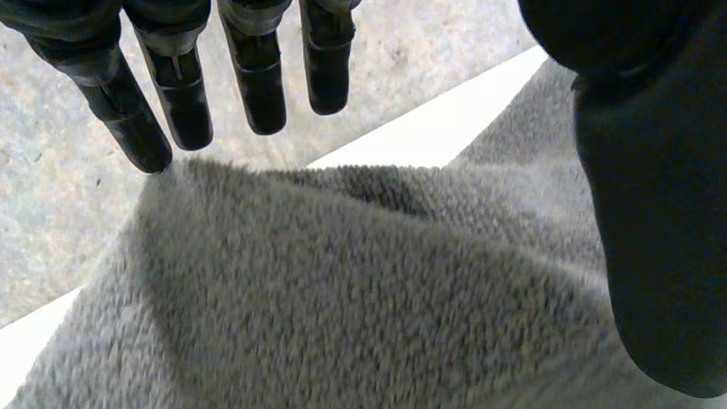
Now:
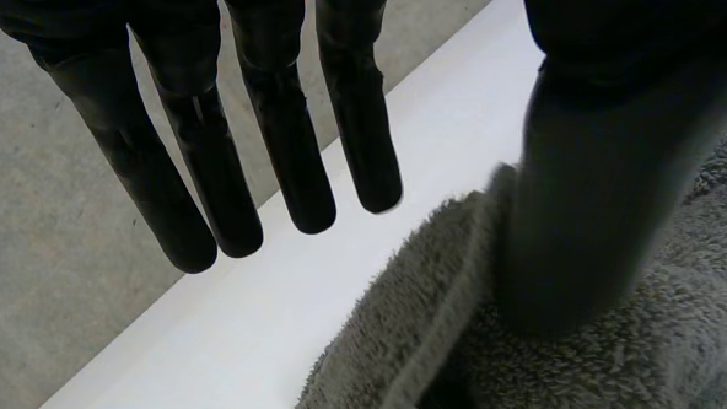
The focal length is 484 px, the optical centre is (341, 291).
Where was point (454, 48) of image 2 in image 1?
[495, 79]
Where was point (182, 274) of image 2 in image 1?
hidden
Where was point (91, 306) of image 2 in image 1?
[27, 262]
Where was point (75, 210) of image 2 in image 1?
[33, 152]
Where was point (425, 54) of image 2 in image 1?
[463, 79]
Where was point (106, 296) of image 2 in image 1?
[47, 256]
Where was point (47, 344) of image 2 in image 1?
out of view
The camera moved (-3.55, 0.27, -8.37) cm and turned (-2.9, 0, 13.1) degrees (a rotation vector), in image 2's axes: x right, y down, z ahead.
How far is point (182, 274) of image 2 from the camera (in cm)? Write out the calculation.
Match in image 1: hidden, so can't triangulate
Estimated depth ≈ 69.1 cm
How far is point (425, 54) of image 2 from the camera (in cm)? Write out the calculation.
Match in image 1: (463, 79)
Lens distortion: small
Corrected for the turn = (463, 79) rotated by (2.9, 0, -13.1) degrees = (411, 26)
Parallax in y = 26 - 54 = -28 px
Pixels from centre = 26 - 291 = -265 px
Depth = (focal length · move down - pixels from centre · move ahead) / parallax = (484 · 0.27 - (-265) · (-8.37)) / (-28) = (130.68 - 2218.05) / (-28) = -2087.37 / (-28) = 74.5 cm
